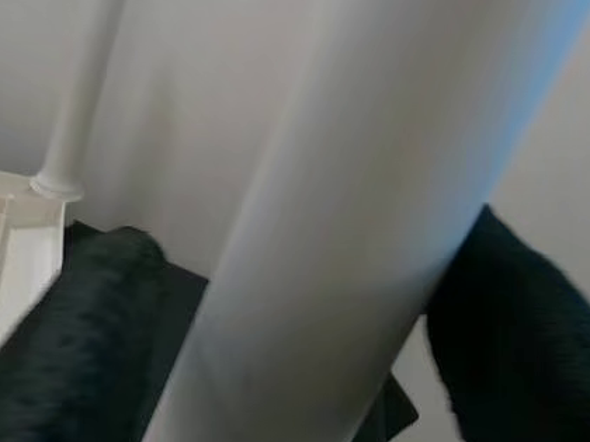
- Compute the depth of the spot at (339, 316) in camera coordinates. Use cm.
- 7.7 cm
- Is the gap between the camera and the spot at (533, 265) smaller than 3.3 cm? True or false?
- false
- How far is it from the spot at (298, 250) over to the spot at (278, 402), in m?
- 0.023 m
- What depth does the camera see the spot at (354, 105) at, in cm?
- 7.0 cm
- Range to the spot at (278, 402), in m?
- 0.083 m
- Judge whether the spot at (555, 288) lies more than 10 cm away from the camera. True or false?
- false
